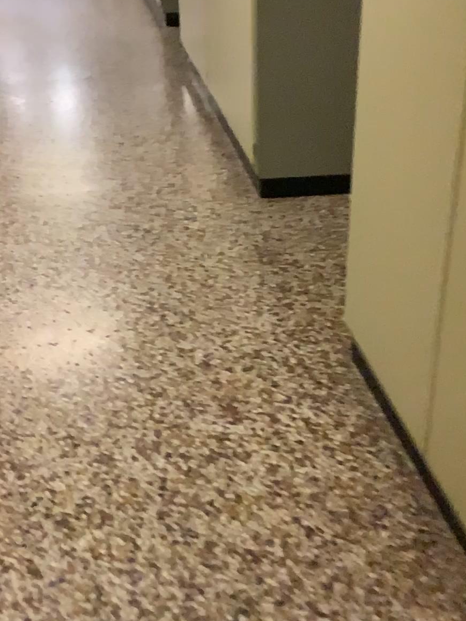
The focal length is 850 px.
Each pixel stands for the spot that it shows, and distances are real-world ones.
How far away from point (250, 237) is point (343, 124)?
609 millimetres

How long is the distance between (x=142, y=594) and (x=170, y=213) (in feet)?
6.74

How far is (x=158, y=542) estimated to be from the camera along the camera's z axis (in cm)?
188

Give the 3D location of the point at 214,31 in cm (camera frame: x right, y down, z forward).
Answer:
(-9, -132, 402)

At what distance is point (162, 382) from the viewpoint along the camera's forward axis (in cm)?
244

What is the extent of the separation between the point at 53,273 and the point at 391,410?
1452mm

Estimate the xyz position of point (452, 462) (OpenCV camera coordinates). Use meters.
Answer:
(0.44, 0.31, 1.74)

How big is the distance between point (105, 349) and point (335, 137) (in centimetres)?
145

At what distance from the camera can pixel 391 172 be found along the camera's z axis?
194 centimetres

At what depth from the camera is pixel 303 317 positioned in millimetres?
2748

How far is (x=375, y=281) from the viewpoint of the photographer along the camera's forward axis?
215 cm

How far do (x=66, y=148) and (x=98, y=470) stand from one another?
8.36 ft

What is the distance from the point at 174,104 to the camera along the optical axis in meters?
4.93

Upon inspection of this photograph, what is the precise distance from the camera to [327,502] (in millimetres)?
1983

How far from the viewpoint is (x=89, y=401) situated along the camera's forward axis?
2.36 meters

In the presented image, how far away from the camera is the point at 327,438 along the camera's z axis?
2.20 metres

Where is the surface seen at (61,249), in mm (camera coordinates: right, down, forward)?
(-656, -235, 3254)
